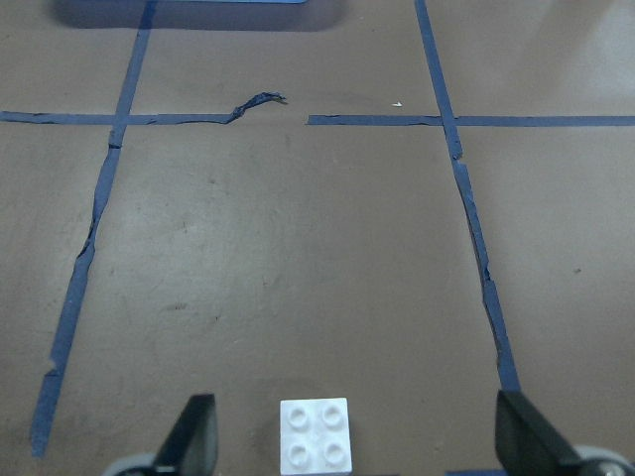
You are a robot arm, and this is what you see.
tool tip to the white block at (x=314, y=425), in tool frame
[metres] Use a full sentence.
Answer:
The fingertips will meet the white block at (x=314, y=425) after a gripper-frame move of 0.014 meters left, 0.035 meters down and 0.049 meters forward.
